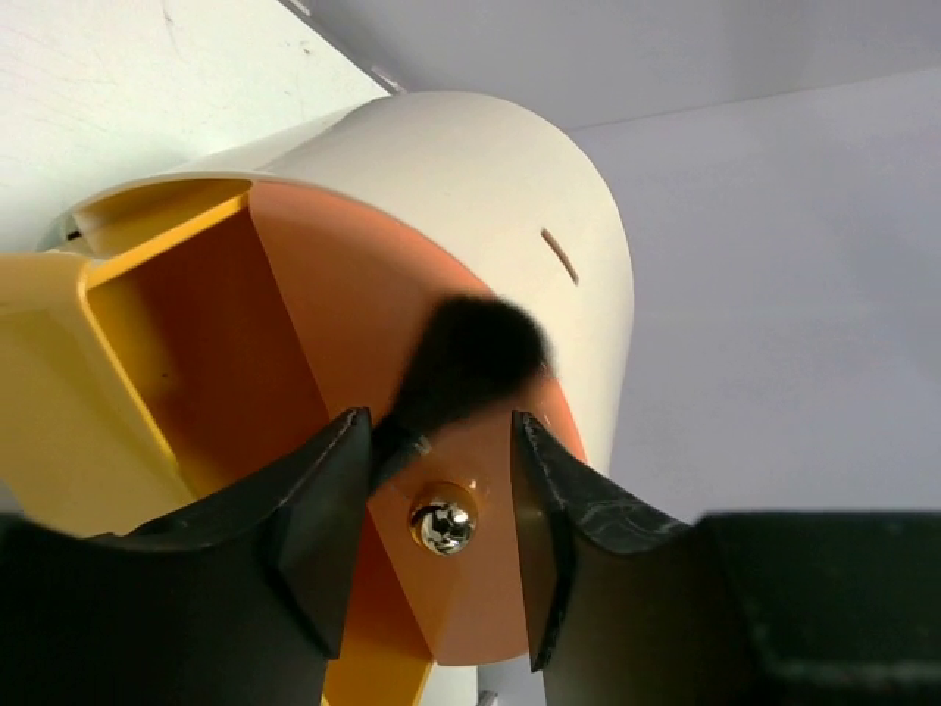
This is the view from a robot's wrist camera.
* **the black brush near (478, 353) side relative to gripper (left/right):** Right.
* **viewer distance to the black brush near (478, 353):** 161 mm.
